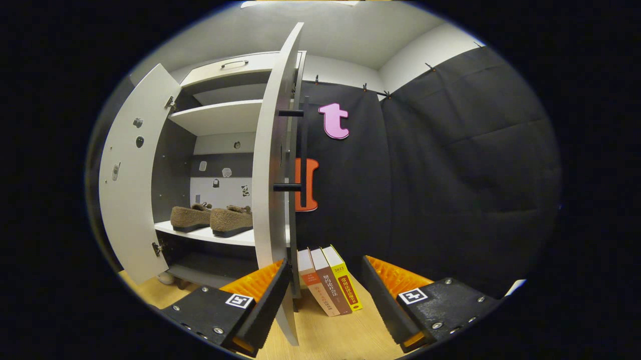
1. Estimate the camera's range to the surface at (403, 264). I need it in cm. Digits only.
75.4
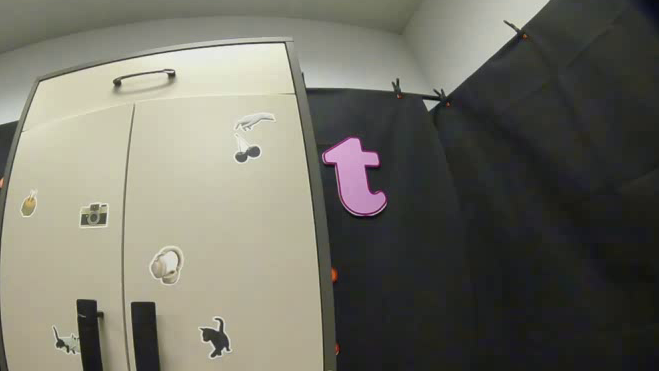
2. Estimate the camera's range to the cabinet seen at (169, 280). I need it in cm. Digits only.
35.4
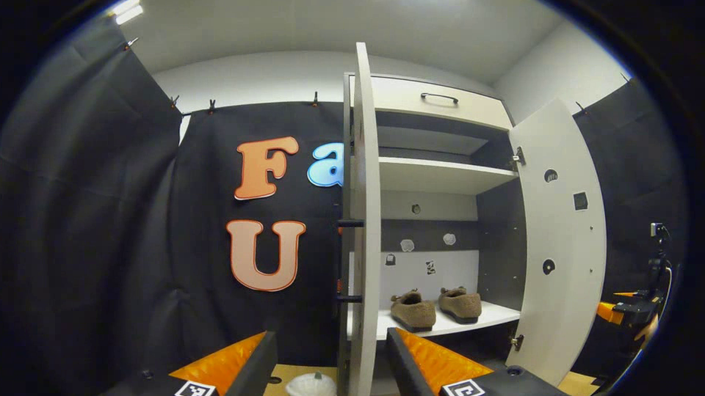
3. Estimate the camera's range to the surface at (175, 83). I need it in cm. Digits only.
173.6
